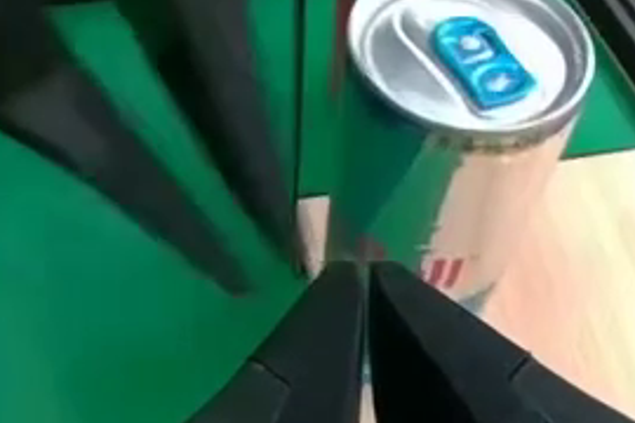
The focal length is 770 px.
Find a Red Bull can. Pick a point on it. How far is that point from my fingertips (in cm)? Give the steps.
Where the fingertips would meet: at (377, 306), depth: about 10.9 cm
Red Bull can: at (473, 50), depth: about 16.0 cm
Forward = object depth - fingertip depth = 16.0 - 10.9 = 5.1 cm
Right of the fingertips: about 2.5 cm
Down from the fingertips: about -4.5 cm
Straight-line distance = sqrt(forward^2 + right^2 + down^2) = sqrt(5.1^2 + 2.5^2 + (-4.5)^2) = 7.2 cm
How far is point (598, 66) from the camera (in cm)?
41.5
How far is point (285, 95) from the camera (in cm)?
39.4
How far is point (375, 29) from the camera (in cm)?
16.5
